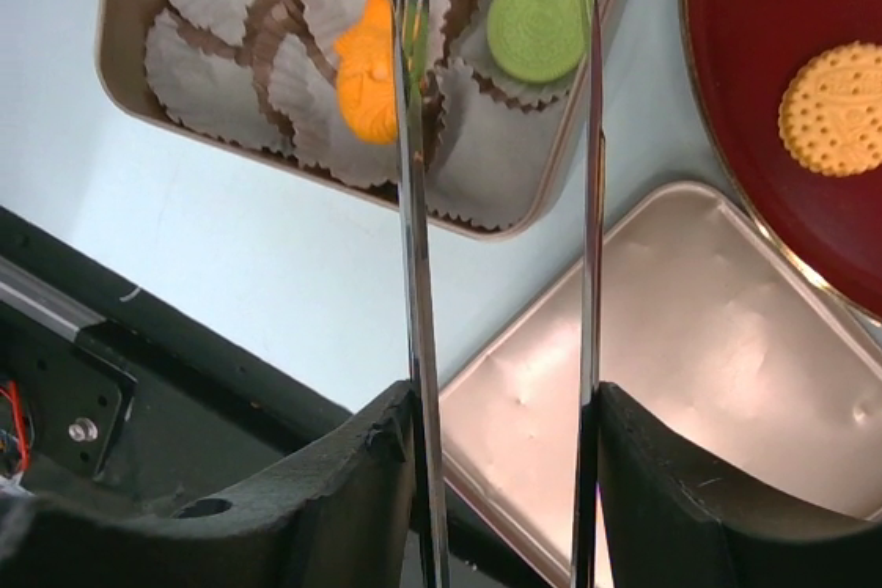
In a copy of this image mirrored top-to-bottom, is the green cookie at pixel x=535, y=24 to the right or left of the orange cookie at pixel x=370, y=71?
A. left
B. right
=> B
If the photo were rotated 180 degrees, would the orange cookie at pixel x=370, y=71 be to the right or left of the green cookie at pixel x=535, y=24?
A. right
B. left
=> A
